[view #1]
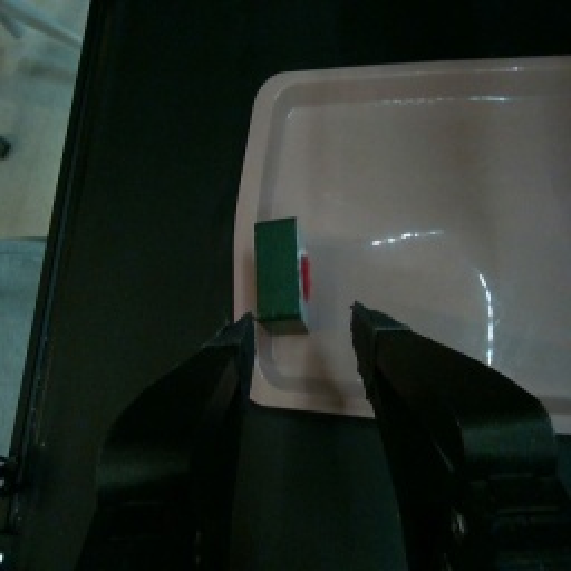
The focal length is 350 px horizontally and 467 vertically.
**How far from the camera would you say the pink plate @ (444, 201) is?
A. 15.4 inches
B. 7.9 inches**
B

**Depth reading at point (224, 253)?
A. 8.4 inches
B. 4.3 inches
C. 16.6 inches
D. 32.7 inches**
A

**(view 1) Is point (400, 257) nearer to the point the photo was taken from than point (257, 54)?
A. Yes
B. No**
A

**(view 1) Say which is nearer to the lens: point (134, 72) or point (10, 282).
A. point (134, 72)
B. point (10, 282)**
A

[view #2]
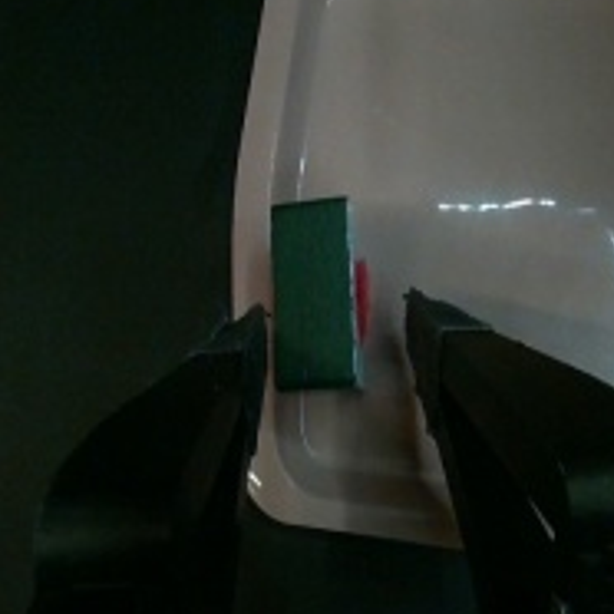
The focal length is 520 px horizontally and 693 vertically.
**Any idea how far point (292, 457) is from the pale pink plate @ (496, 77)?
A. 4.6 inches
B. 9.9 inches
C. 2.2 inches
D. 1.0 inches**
A

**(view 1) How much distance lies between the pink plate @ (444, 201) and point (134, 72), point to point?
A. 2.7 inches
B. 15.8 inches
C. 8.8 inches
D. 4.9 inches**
C

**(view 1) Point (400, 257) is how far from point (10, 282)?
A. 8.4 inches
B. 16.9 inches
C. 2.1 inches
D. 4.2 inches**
B

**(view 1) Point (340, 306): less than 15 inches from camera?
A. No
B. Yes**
B

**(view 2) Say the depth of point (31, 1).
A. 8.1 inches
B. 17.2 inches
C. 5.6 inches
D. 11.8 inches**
A

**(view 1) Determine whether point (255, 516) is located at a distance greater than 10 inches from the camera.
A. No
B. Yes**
A

